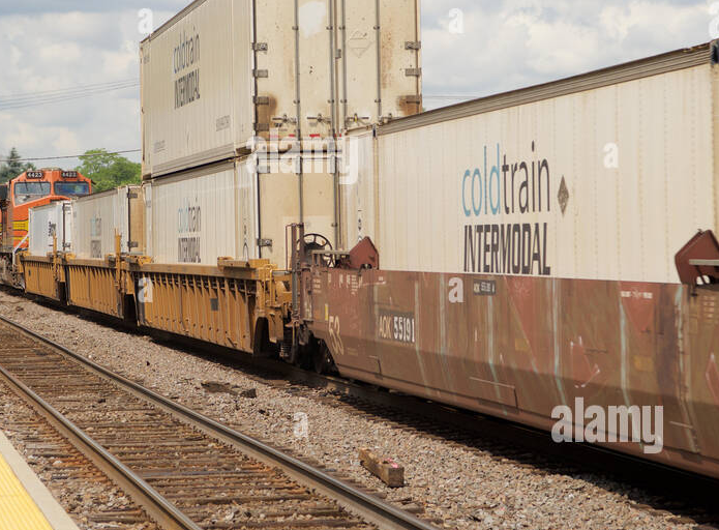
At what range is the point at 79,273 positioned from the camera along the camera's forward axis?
31558 mm

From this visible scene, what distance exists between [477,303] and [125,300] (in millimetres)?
16327

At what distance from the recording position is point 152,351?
23.1m

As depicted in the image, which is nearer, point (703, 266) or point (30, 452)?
point (703, 266)

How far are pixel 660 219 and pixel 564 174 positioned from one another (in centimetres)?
139

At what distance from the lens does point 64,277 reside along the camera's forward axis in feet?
112

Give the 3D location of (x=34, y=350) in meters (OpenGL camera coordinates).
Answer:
(-6.02, -1.58, -22.68)

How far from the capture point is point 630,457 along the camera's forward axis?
1040 cm

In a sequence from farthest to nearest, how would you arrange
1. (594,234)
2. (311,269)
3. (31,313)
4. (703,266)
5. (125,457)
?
(31,313)
(311,269)
(125,457)
(594,234)
(703,266)

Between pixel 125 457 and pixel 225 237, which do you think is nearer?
pixel 125 457

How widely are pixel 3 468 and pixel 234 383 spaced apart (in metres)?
7.34

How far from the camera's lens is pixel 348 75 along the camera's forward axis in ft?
54.4

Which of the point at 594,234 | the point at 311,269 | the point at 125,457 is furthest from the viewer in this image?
the point at 311,269

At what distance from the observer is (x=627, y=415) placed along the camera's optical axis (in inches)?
353

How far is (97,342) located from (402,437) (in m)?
13.9

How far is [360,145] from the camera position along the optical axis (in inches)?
590

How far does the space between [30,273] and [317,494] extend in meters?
32.0

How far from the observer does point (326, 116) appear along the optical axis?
16575 mm

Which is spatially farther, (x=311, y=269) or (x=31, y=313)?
(x=31, y=313)

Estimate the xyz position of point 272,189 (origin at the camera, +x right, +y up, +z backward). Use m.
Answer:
(-1.17, 1.01, -16.50)

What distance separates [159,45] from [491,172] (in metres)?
13.1

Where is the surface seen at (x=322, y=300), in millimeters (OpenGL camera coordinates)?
(-462, -437, -15223)

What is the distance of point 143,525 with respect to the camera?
898cm
